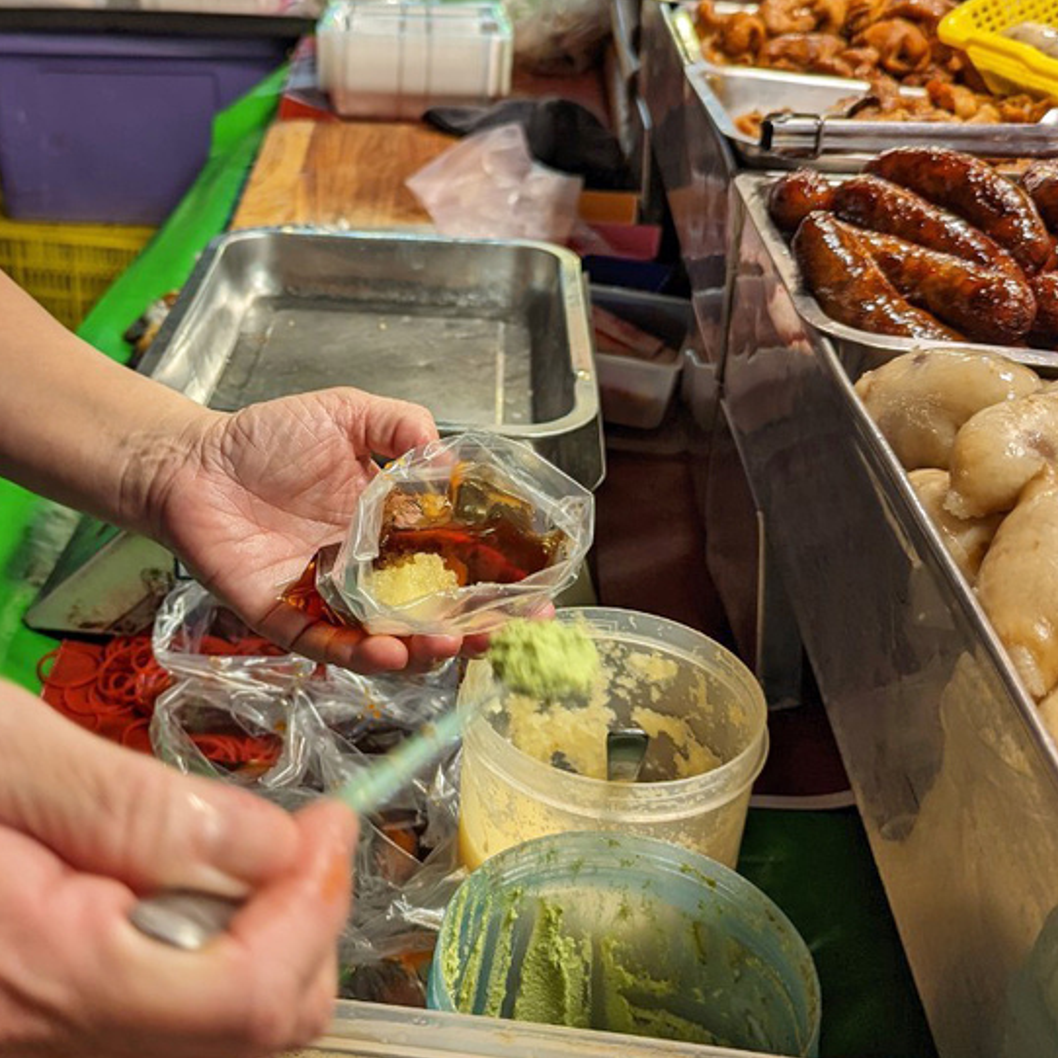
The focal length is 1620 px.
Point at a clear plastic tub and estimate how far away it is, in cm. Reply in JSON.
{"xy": [627, 947], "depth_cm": 54.9}
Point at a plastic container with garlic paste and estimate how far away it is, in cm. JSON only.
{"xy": [627, 695], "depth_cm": 63.8}
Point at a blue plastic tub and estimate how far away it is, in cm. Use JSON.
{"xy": [106, 120], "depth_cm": 180.4}
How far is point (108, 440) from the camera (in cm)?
68.4
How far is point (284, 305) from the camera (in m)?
1.040
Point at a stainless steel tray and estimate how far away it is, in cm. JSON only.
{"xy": [395, 330], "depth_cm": 101.1}
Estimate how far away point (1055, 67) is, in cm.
97.4
